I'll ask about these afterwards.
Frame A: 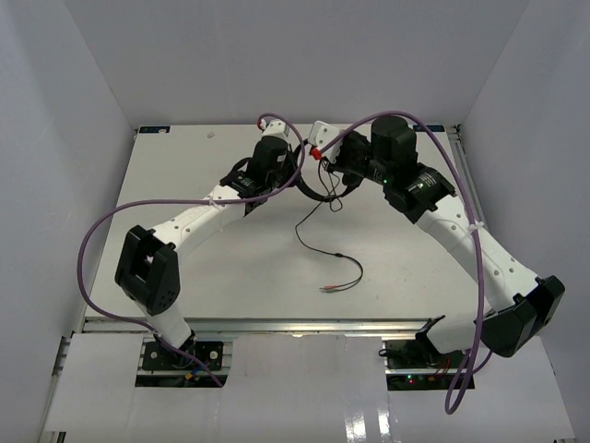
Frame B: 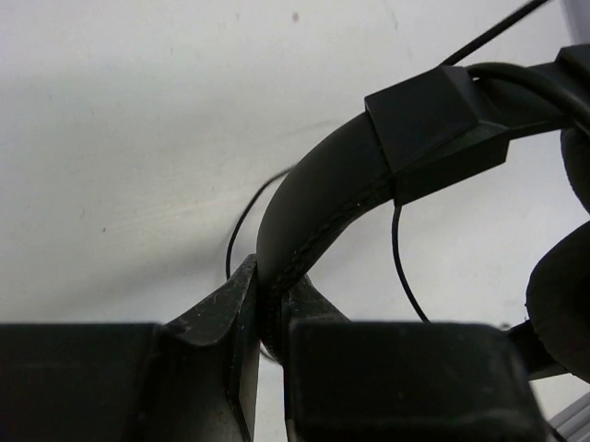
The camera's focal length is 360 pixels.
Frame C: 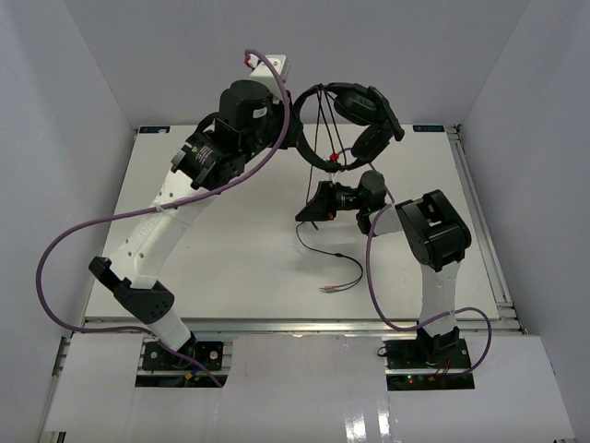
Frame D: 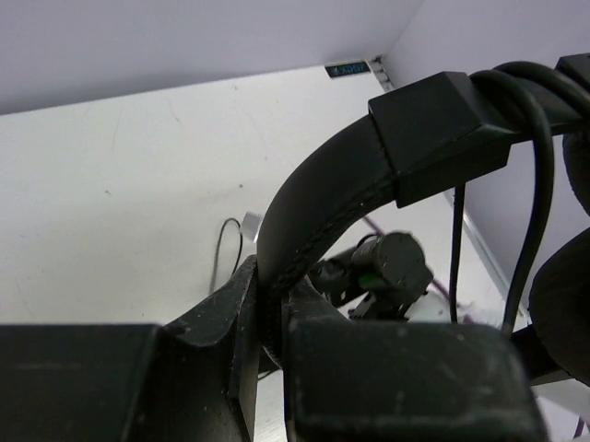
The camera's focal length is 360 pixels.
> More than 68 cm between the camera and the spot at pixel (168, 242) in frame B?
No.
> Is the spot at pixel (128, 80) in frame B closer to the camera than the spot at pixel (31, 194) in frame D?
Yes.
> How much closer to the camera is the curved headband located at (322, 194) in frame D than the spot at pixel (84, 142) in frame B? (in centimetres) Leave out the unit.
16.9
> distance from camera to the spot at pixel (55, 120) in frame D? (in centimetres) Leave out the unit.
57.7
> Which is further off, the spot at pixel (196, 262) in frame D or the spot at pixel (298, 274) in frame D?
spot at pixel (196, 262) in frame D
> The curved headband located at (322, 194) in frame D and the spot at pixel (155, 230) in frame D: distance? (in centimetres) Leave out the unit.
51.1
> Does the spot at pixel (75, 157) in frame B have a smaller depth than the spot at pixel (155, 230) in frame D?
Yes.
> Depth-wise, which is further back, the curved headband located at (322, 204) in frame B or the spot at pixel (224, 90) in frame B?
spot at pixel (224, 90) in frame B
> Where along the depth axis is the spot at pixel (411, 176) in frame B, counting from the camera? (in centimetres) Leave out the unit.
8.2
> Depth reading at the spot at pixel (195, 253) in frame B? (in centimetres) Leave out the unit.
28.3
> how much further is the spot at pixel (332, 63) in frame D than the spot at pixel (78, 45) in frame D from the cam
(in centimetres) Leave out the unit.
25.9
